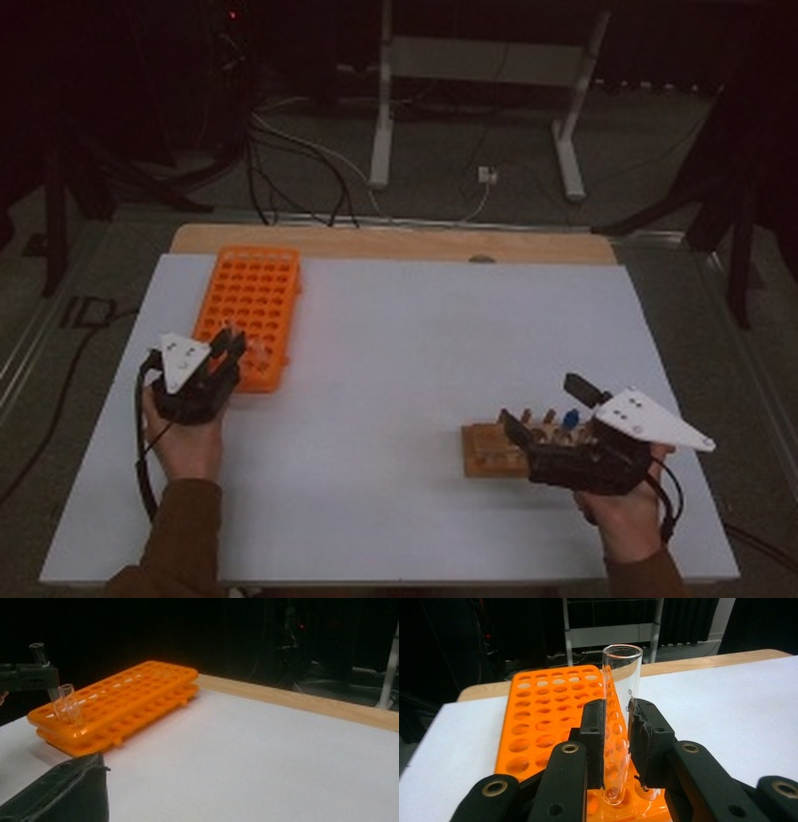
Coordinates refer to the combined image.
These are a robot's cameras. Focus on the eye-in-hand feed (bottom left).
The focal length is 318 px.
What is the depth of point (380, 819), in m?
0.300
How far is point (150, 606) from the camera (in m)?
1.488
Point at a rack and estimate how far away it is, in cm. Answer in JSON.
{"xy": [121, 696], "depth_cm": 47.0}
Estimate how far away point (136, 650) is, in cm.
146.9
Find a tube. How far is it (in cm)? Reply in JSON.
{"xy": [67, 700], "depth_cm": 39.3}
